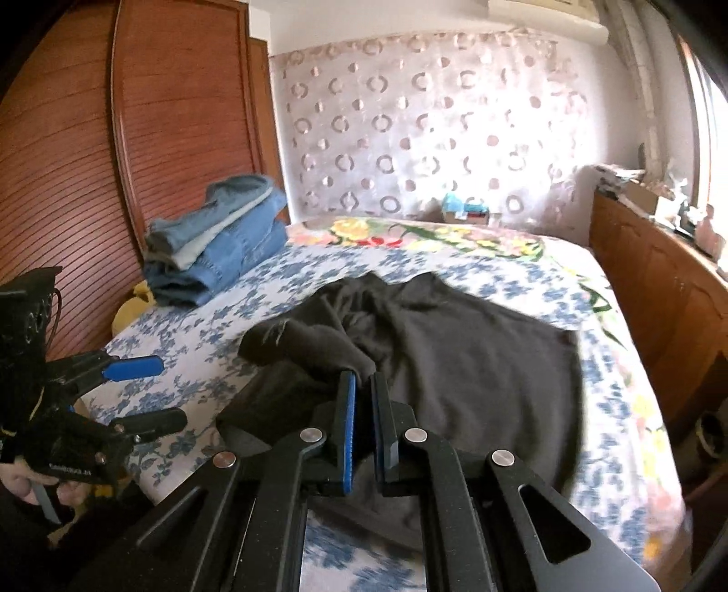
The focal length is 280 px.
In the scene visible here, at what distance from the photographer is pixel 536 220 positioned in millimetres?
1660

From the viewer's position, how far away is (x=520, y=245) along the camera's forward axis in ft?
3.50

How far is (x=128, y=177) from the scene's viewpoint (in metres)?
0.60

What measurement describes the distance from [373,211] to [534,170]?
4.054 ft

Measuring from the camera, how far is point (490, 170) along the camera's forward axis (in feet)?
5.37

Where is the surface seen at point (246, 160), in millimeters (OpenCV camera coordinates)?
(-510, -719, 1101)

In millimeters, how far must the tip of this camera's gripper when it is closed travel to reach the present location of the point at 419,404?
64

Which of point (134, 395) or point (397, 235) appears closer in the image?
point (134, 395)

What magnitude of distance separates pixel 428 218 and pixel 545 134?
1.09 metres

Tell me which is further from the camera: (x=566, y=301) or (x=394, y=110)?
(x=394, y=110)

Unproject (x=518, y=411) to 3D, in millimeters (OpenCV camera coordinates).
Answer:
(108, 63, 166)

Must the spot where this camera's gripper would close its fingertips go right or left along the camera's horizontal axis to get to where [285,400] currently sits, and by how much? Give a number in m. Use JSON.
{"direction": "left", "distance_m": 0.044}

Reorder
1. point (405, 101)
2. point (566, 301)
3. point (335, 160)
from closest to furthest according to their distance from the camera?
1. point (566, 301)
2. point (405, 101)
3. point (335, 160)

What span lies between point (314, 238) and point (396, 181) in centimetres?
110.9

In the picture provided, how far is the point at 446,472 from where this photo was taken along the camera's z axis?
6.4 centimetres

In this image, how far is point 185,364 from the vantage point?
0.783 ft

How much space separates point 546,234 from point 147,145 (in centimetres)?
227.2

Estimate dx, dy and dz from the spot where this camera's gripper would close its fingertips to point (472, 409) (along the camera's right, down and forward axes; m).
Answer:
(0.074, 0.023, 0.044)

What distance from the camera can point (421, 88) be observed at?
145.5 centimetres

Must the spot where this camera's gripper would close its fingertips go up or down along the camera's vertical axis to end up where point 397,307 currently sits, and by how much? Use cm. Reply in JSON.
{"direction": "up", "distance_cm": 4.7}

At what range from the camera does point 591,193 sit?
1380 millimetres

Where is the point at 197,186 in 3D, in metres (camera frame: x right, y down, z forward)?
(-0.611, -0.500, 0.889)

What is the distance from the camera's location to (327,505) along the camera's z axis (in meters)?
0.13

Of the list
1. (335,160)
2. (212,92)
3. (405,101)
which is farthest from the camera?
(335,160)

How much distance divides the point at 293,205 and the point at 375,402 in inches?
96.99

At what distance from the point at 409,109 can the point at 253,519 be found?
2.15 m
